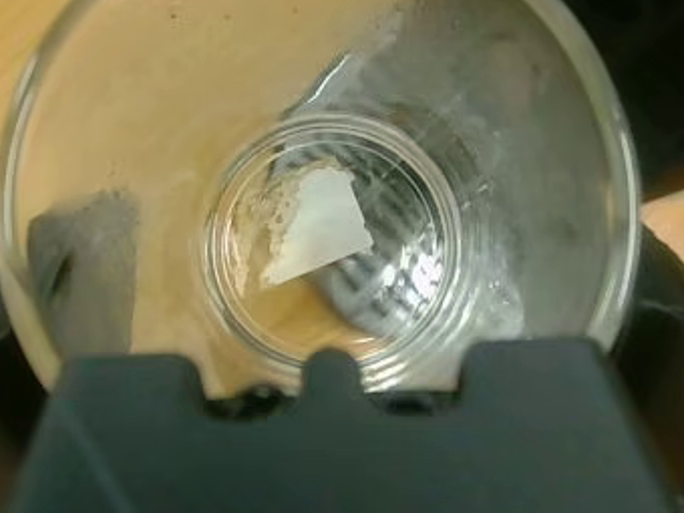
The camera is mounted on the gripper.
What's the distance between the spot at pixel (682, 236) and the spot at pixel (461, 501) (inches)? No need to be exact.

I get 7 inches.

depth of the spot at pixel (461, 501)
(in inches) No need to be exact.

Maybe 2 inches.

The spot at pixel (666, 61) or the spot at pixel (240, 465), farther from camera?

Looks like the spot at pixel (666, 61).

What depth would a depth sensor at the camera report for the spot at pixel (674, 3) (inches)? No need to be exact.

4 inches from the camera.

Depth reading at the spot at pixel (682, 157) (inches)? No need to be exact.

I'd say 5 inches.

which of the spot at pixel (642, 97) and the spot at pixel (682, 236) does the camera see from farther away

The spot at pixel (682, 236), I'd say.

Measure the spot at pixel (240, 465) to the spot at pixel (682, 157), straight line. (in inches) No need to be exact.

Best guess: 5 inches.

